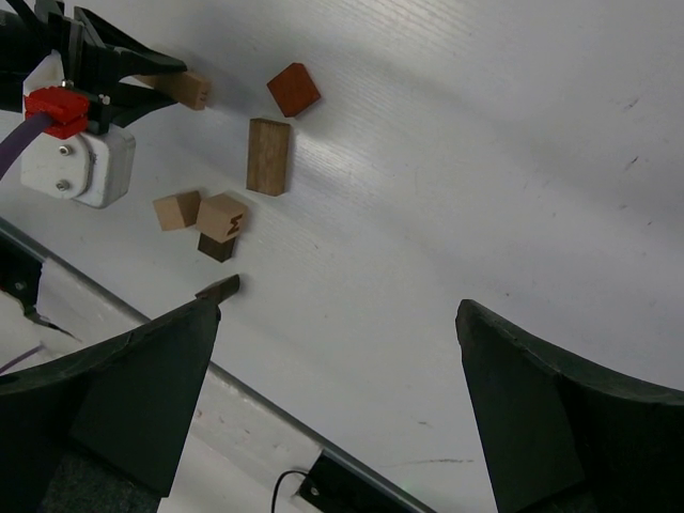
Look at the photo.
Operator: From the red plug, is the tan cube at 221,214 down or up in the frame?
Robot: down
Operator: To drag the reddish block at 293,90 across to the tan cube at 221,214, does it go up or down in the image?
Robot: down
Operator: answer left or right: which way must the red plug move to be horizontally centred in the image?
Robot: right
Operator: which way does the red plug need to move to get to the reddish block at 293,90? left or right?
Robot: right
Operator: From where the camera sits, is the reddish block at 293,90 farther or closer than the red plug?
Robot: farther
